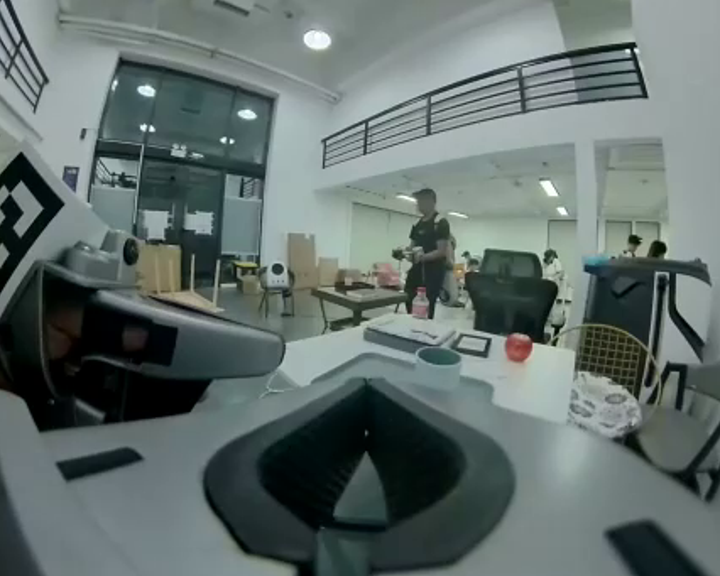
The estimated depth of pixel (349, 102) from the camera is 5.17 m.
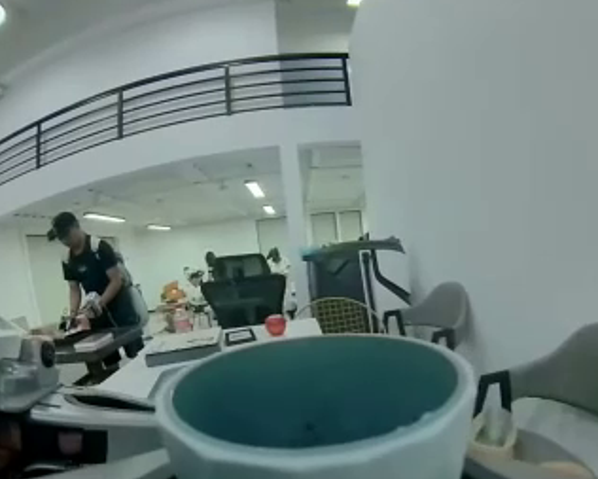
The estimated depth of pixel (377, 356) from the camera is 0.09 m.
